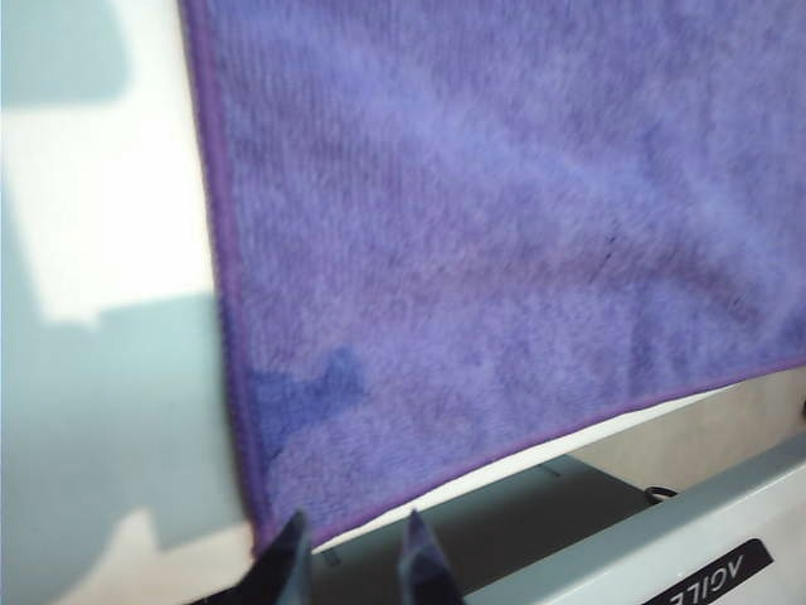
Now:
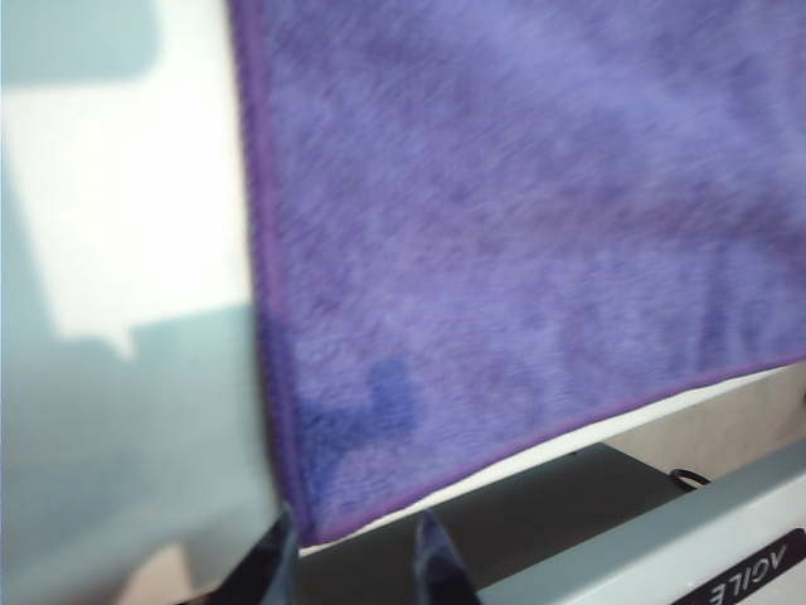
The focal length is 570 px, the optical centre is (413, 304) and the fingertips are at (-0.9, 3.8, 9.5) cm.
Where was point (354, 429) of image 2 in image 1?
[311, 459]
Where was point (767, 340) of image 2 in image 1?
[697, 367]
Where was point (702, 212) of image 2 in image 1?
[617, 259]
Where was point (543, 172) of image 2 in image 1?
[466, 237]
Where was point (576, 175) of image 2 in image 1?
[496, 238]
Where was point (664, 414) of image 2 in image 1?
[604, 435]
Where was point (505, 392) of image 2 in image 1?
[448, 422]
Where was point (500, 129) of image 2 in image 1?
[427, 205]
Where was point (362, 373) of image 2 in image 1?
[317, 411]
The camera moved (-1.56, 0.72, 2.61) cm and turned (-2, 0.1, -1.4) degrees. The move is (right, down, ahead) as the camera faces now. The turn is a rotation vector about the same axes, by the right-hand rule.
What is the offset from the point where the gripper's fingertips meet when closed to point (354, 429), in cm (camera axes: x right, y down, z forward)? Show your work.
In image 1: (311, 459)
Lens distortion: small
Corrected for the turn = (311, 459) rotated by (2, -0.1, 1.4) degrees = (307, 435)
Shift in x = 307 - 354 = -47 px
Pixels from centre = 307 - 413 = -106 px
Depth = (focal length * move right - pixels from centre * move ahead) / shift = (570 * (-1.56) - (-106) * 2.61) / (-47) = (-889.2 - (-276.66)) / (-47) = -612.54 / (-47) = 13.0 cm
Right of the camera = (x - centre x) * depth / focal length = (354 - 413) * 13.0 / 570 = -1.3 cm
Down from the camera = (y - centre y) * depth / focal length = (429 - 304) * 13.0 / 570 = 2.9 cm
From the fingertips = (right, down, depth) - fingertips = (-1.3, 2.9, 13.0) - (-0.9, 3.8, 9.5) = (-0.4, -0.9, 3.5) cm
Is that point where the fingertips would close? no
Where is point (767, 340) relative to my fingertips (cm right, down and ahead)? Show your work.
In image 1: (697, 367)
Lens distortion: small
Corrected for the turn = (697, 367) rotated by (2, -0.1, 1.4) degrees = (693, 354)
Shift in x = 693 - 767 = -74 px
Pixels from centre = 693 - 413 = 280 px
Depth = (focal length * move right - pixels from centre * move ahead) / shift = (570 * (-1.56) - 280 * 2.61) / (-74) = (-889.2 - 730.8) / (-74) = -1620 / (-74) = 21.9 cm
Right of the camera = (x - centre x) * depth / focal length = (767 - 413) * 21.9 / 570 = 13.6 cm
Down from the camera = (y - centre y) * depth / focal length = (340 - 304) * 21.9 / 570 = 1.4 cm
From the fingertips = (right, down, depth) - fingertips = (13.6, 1.4, 21.9) - (-0.9, 3.8, 9.5) = (14.5, -2.4, 12.4) cm
Is that point where the fingertips would close? no
